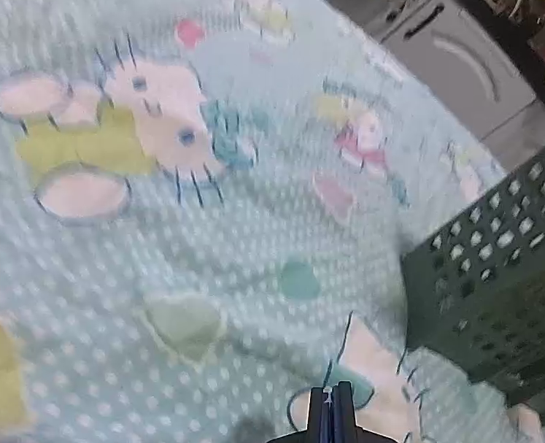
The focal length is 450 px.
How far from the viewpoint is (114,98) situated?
7.16 inches

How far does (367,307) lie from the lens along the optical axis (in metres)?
0.205

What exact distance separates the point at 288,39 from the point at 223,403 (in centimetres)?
30.1

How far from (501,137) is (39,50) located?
1.212 meters

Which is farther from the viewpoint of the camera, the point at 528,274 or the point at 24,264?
the point at 528,274

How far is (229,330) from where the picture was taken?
14.8cm

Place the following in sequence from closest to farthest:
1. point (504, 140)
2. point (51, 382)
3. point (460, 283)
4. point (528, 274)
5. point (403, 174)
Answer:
point (51, 382) < point (528, 274) < point (460, 283) < point (403, 174) < point (504, 140)

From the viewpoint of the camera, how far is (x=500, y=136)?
1.128 meters

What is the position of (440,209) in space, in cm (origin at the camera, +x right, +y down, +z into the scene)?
(13.1, -1.2, 33.9)

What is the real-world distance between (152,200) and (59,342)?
0.067 m

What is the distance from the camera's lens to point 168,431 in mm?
113

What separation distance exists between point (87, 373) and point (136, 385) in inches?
0.59

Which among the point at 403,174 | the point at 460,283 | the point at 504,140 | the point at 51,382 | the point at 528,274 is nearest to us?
the point at 51,382

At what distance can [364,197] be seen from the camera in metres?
0.267

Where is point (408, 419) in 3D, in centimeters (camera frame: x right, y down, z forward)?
(5.9, 8.5, 17.6)

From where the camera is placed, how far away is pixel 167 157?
18.1 centimetres

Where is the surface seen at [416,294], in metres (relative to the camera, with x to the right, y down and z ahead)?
(0.077, 0.038, 0.232)

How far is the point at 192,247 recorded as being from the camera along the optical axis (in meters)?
0.161

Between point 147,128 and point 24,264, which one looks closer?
point 24,264

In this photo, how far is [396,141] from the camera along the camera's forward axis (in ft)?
1.191

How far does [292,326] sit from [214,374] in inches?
1.69

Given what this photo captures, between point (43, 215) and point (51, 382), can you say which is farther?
point (43, 215)

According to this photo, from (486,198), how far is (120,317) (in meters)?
0.192
